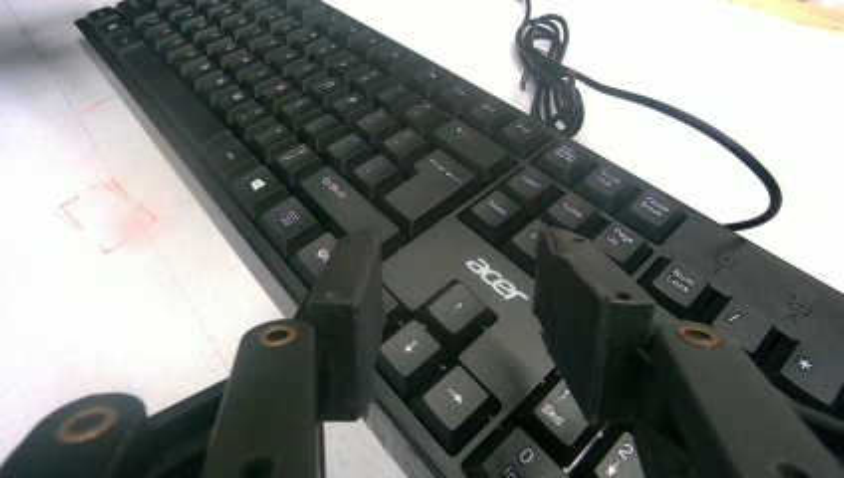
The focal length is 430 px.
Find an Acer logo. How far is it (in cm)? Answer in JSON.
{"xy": [502, 285], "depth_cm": 14.0}
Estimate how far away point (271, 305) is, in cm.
15.7
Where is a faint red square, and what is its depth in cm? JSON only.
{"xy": [112, 220], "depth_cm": 18.5}
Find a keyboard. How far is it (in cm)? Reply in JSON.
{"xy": [335, 140], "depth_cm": 18.4}
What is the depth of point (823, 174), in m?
0.197
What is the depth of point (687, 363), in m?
0.060
